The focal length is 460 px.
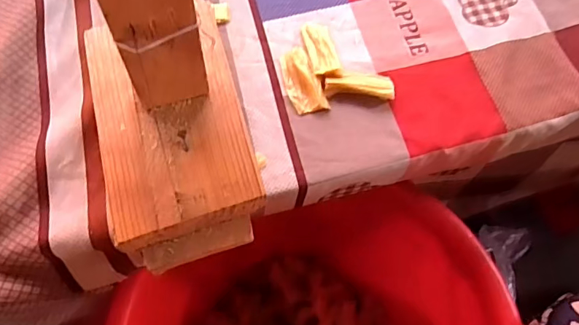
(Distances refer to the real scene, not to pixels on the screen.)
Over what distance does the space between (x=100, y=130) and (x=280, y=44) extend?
6.14 inches

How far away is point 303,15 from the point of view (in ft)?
1.246

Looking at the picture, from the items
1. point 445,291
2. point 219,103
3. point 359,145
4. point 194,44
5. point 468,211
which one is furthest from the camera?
point 468,211

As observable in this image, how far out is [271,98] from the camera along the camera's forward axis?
1.123 ft

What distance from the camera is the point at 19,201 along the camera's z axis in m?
0.293

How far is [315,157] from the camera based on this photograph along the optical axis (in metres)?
0.324

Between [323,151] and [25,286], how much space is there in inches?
8.35

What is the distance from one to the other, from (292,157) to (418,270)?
22.1 cm

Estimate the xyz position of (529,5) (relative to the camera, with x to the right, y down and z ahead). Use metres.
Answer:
(0.203, -0.133, 0.392)

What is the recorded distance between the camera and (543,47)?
0.372m

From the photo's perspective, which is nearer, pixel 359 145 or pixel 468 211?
pixel 359 145

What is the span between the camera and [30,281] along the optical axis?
293 mm

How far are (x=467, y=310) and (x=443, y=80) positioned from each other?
208 millimetres

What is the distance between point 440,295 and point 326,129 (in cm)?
22.5

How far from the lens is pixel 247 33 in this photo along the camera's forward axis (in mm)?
369

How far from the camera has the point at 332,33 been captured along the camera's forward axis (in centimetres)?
37.1

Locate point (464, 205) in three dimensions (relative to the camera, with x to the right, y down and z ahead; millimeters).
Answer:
(250, 62, 658)

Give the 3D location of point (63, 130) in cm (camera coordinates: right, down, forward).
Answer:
(-15.6, -2.2, 32.0)

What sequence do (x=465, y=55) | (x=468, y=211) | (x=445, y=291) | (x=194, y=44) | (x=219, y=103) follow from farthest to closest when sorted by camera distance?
(x=468, y=211) → (x=445, y=291) → (x=465, y=55) → (x=219, y=103) → (x=194, y=44)

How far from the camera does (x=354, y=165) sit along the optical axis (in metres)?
0.322

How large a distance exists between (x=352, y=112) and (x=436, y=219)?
144 millimetres

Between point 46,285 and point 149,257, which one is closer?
point 149,257

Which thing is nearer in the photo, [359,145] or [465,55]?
[359,145]
